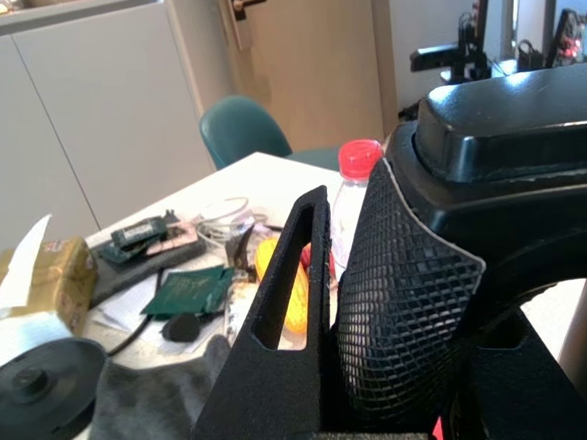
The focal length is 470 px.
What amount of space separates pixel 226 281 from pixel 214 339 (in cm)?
11.1

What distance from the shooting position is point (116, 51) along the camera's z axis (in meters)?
1.785

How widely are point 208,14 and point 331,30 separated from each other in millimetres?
812

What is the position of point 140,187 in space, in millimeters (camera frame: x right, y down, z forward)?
(-606, -129, 1941)

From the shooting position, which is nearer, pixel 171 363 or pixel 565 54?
pixel 171 363

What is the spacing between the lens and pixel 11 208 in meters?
1.619

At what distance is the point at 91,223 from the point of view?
181.8cm

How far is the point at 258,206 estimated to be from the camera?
0.778 m

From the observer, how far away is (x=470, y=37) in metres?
1.266

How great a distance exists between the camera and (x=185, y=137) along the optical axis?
2055 mm

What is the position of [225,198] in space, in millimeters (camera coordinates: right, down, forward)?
(-116, -36, 831)

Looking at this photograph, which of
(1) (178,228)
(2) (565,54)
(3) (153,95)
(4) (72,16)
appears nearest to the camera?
(1) (178,228)

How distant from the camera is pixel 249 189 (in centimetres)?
84.3

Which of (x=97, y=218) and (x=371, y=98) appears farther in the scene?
(x=371, y=98)

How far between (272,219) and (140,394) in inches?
13.74

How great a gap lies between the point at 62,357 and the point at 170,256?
193 mm

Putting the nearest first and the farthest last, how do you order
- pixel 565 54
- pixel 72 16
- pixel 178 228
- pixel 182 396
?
pixel 182 396 < pixel 178 228 < pixel 565 54 < pixel 72 16

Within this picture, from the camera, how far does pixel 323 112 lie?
2792 millimetres

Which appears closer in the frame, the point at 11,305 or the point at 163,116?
the point at 11,305

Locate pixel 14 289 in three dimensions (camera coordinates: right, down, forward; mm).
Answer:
(-285, 71, 506)

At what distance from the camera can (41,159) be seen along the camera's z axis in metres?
1.657

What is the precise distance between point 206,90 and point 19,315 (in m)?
1.895

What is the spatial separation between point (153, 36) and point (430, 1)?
233.8cm
